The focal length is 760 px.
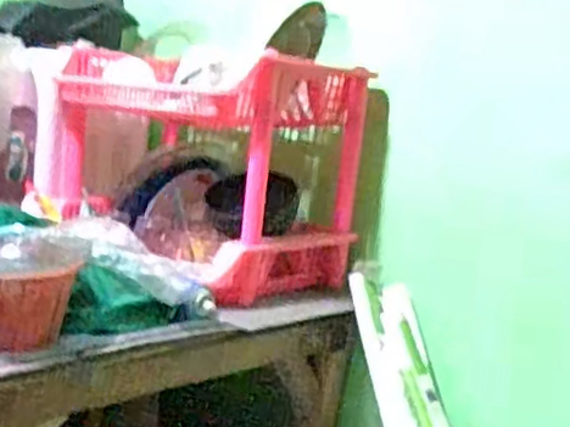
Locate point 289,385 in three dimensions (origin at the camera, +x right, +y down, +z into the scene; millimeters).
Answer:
(7, 271, 1196)

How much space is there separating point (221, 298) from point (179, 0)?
1584 millimetres

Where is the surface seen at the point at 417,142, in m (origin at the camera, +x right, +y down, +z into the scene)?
(0.193, -0.103, 1.130)

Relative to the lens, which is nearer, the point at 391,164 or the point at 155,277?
the point at 155,277

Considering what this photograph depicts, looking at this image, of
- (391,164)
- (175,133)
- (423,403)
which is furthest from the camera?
(175,133)

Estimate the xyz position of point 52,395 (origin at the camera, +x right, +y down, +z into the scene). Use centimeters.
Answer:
(-25.3, 19.9, 81.0)

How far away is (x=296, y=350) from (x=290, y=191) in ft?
0.825

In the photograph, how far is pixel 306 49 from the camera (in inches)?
46.05

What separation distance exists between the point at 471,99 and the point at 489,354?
34.7 centimetres

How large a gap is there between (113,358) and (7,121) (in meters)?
0.555

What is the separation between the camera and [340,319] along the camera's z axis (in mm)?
1211

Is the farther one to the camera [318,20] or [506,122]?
[318,20]

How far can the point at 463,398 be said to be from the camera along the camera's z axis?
110.0 cm

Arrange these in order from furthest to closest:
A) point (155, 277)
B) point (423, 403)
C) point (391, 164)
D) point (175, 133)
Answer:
point (175, 133), point (391, 164), point (423, 403), point (155, 277)

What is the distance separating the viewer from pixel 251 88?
102.3cm

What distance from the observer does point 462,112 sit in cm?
105.4

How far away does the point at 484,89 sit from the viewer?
1.027 metres

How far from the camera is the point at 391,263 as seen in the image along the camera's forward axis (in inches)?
46.95

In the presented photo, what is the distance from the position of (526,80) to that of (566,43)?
6.4 cm

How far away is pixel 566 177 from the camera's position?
3.160ft

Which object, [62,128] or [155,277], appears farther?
[62,128]

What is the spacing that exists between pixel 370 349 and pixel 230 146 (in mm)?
471

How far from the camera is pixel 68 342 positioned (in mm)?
838
